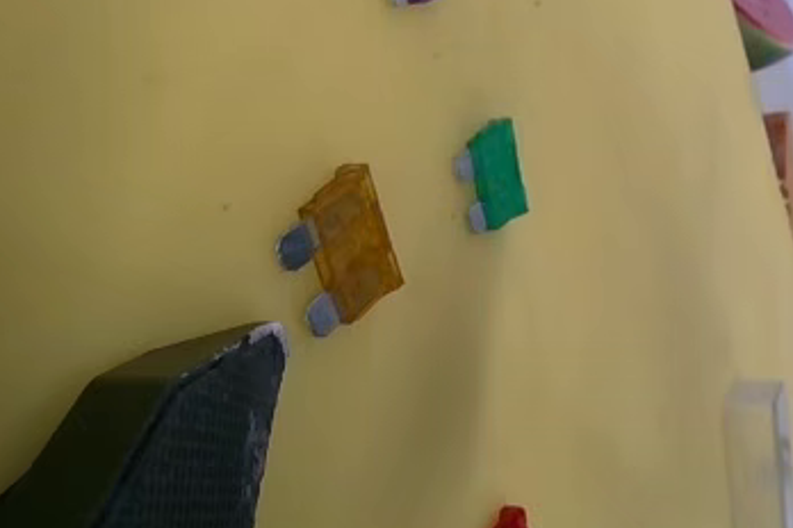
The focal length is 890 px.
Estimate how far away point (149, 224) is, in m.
0.090
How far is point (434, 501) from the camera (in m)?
0.139
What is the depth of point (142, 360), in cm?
8.1
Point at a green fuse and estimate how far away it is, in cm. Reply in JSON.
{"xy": [488, 160], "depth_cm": 16.0}
